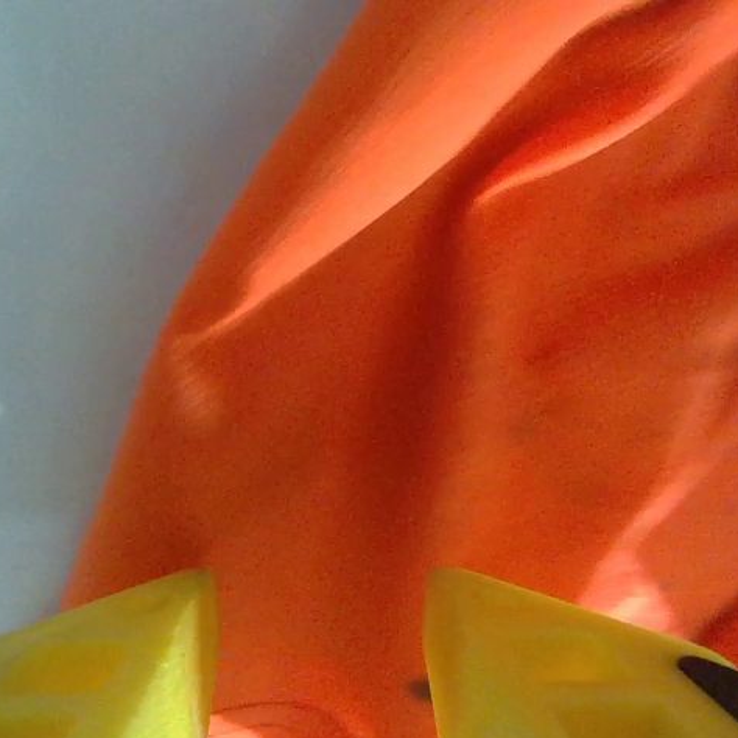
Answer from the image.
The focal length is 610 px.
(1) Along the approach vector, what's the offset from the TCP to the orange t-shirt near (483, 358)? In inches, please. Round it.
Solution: The orange t-shirt near (483, 358) is 1 in ahead.
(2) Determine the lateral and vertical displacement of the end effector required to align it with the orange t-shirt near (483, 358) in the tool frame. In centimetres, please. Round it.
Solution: It's 3 cm to the right and 3 cm up in the gripper's frame.
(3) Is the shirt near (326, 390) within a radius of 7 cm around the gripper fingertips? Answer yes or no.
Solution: Yes
